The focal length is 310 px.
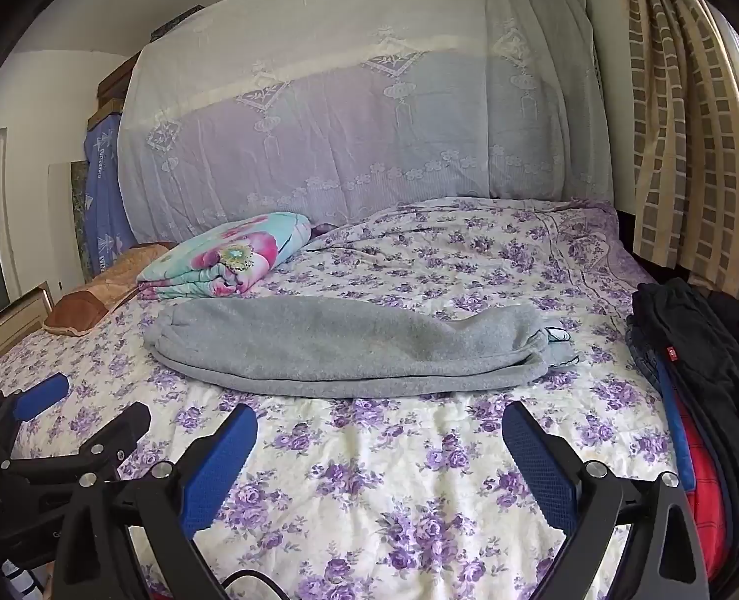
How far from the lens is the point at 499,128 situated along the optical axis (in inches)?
28.62

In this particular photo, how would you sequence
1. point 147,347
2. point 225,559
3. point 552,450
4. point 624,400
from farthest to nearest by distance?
point 147,347 → point 624,400 → point 225,559 → point 552,450

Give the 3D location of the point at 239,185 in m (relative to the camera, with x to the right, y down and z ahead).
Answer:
(-0.459, -0.409, 0.959)

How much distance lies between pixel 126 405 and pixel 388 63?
1056mm

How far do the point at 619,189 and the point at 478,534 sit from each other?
1.030 meters

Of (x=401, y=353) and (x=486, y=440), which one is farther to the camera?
(x=401, y=353)

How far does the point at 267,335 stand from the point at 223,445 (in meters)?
0.395

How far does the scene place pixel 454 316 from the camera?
505mm

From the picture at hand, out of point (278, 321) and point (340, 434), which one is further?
point (278, 321)

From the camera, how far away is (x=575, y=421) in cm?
25.1

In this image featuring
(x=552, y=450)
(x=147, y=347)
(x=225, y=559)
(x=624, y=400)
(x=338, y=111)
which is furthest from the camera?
(x=338, y=111)

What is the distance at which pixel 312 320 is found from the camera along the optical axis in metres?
0.471

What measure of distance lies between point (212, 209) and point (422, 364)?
1.015m

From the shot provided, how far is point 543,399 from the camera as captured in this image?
11.54 inches

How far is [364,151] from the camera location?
0.864 metres

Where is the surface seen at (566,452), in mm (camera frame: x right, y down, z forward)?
(59, 45, 69)

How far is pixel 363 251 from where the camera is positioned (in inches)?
33.17

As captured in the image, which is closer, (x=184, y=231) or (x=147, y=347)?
(x=147, y=347)

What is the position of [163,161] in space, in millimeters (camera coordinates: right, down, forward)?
(-807, -553, 909)

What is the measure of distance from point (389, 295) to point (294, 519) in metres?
0.457

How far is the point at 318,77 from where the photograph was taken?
79.3cm

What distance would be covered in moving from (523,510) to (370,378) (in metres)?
0.229

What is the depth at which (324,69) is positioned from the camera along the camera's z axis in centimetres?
78.1
